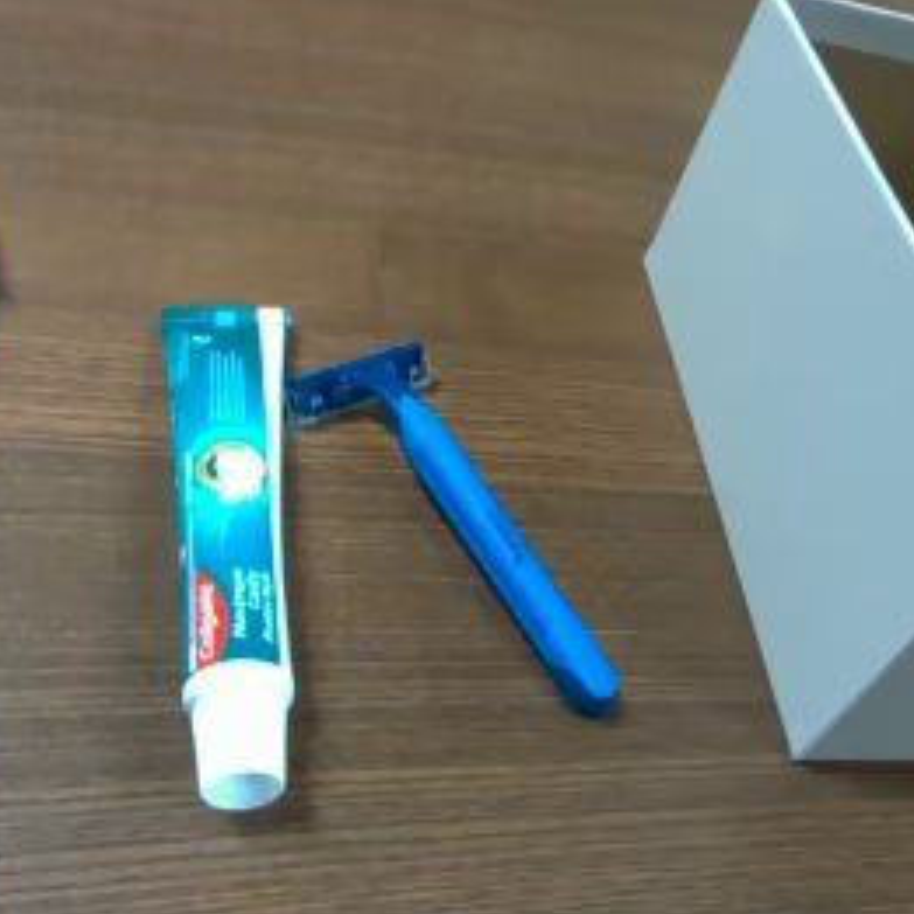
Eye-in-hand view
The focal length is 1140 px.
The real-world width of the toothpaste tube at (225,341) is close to 0.020 m.
